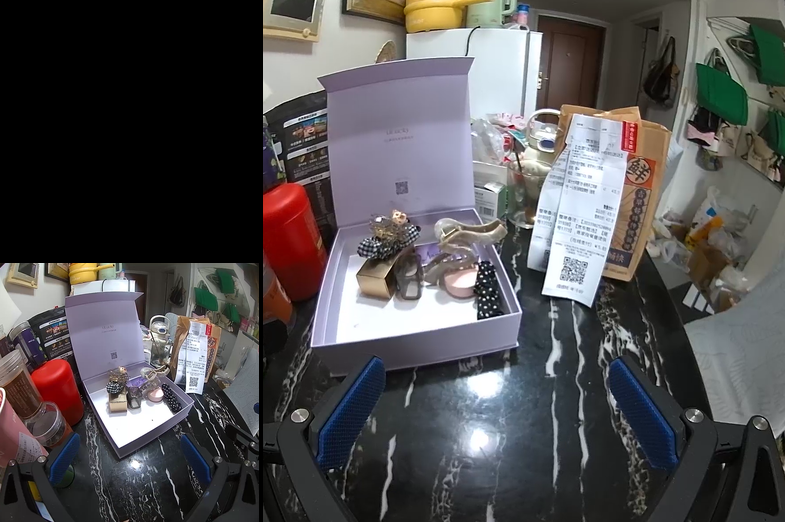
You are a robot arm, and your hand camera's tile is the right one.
How far is the pink round compact at (458, 284) from where the picture was taken (mm)?

Close to 332mm.

depth from camera for the red canister at (281, 239)
I need it in mm.

Approximately 235mm.

In the actual world, the pink round compact at (458, 284) is how far from the black dotted bow at (487, 291) (mm)?

About 41mm apart.

